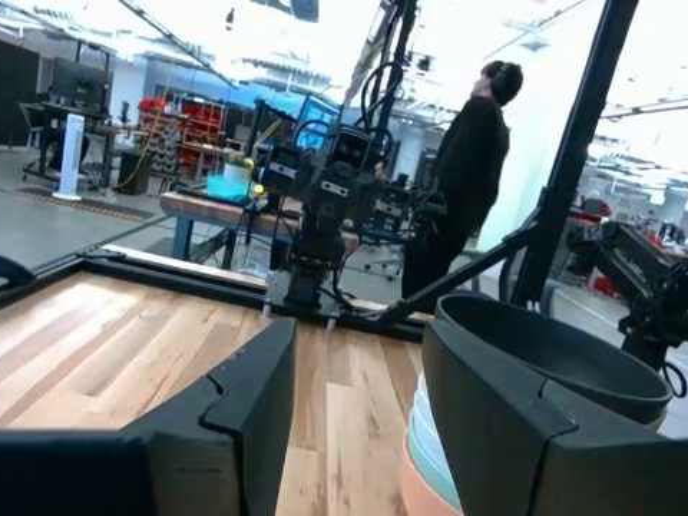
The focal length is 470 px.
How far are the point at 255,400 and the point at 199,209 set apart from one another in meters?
1.79

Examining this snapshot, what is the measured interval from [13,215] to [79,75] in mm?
1970

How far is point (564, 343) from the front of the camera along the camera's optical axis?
36.9 cm

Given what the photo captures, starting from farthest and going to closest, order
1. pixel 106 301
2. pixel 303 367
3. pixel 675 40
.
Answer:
pixel 675 40 → pixel 106 301 → pixel 303 367

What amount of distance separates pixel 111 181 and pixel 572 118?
5.78 metres

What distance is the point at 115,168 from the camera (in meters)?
5.52

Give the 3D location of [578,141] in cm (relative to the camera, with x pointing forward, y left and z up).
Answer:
(71.7, -35.5, 17.7)

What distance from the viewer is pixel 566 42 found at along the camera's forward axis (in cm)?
419.2

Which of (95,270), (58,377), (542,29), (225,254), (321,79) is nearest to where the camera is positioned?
(58,377)

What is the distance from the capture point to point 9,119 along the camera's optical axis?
16.436ft

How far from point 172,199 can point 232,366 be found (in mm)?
1806

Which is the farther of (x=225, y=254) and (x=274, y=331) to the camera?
(x=225, y=254)

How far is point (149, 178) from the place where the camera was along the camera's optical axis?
5545mm

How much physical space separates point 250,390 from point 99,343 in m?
0.54

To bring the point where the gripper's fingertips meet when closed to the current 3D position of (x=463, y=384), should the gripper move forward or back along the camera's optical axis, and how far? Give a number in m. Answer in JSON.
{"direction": "back", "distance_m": 0.026}

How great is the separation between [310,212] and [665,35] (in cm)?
465.6

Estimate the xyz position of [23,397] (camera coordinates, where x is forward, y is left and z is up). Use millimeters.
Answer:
(398, 286, -125)

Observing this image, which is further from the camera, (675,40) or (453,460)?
(675,40)

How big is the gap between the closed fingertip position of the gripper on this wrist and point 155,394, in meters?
0.41

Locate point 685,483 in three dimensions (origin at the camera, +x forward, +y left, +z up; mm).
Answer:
(41, -30, -20)

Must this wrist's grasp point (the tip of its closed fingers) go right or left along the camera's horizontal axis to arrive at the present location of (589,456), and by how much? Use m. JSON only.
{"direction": "right", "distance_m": 0.022}

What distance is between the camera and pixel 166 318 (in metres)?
0.64

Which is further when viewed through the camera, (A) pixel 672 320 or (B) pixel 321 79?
(B) pixel 321 79

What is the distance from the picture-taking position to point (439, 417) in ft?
0.31

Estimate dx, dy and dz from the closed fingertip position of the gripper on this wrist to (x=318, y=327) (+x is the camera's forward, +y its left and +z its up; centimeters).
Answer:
(63.1, 4.7, -9.1)

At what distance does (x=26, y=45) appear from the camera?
4943 millimetres

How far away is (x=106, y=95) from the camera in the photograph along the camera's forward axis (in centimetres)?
517.8
